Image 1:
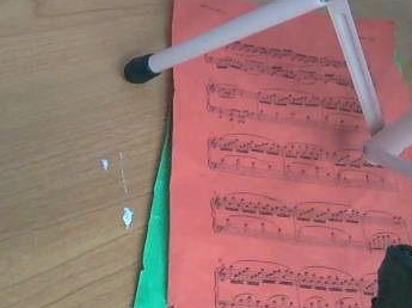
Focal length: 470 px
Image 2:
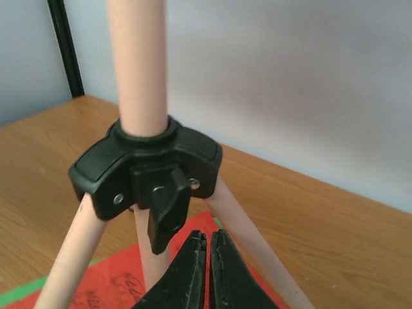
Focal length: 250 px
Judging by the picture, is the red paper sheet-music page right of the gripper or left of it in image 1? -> right
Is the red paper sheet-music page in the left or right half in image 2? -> left
